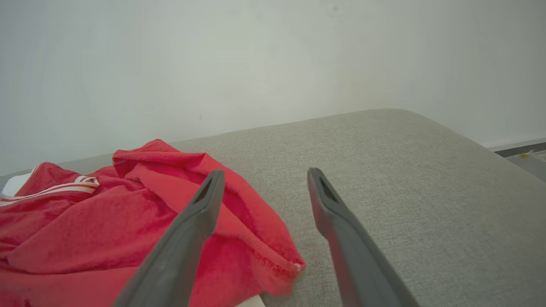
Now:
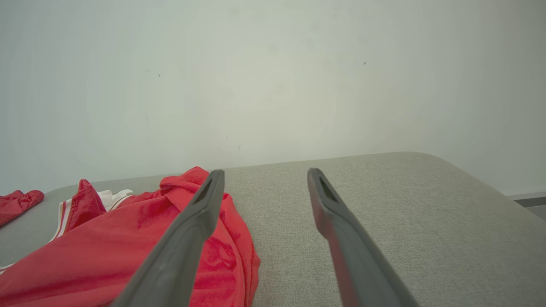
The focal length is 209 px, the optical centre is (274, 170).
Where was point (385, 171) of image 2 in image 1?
[360, 129]
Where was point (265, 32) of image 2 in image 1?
out of view
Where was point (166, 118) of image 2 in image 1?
[104, 84]
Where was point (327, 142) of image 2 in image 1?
[298, 103]
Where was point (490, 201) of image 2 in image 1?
[472, 153]
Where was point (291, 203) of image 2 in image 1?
[255, 172]
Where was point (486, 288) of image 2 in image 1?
[479, 252]
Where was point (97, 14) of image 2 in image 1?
out of view
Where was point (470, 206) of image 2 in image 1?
[452, 160]
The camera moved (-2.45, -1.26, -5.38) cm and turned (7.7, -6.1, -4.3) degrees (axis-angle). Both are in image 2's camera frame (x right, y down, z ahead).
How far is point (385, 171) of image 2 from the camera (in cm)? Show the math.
Same point in image 1: (360, 129)
Lens distortion: small
Without the rotation = (360, 129) rotated by (-7.7, 6.1, 4.3) degrees = (388, 164)
Parallax in y = 164 - 171 = -7 px, too small to triangulate
Estimated depth ≈ 41.5 cm
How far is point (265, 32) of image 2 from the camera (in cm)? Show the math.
Same point in image 1: out of view, so can't triangulate
Estimated depth ≈ 53.5 cm
